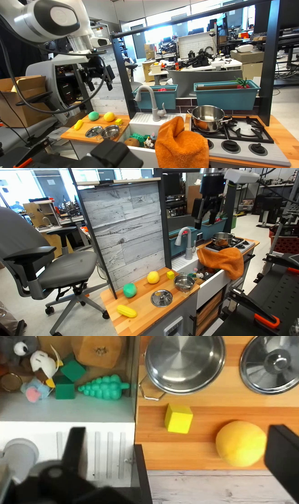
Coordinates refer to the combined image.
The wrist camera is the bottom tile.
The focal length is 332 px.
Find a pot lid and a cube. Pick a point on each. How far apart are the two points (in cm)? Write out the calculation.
Pot lid: pixel (276, 359), depth ≈ 43.2 cm
Cube: pixel (178, 418), depth ≈ 43.8 cm
Gap in the image plane ≈ 14.8 cm
Depth gap = 43.8 - 43.2 = 0.6 cm
Total distance = √(gap in the image plane² + depth gap²) = √(14.8² + 0.6²) = 14.8 cm
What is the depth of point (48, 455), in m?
0.487
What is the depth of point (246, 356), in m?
0.429
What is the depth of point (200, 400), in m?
0.458
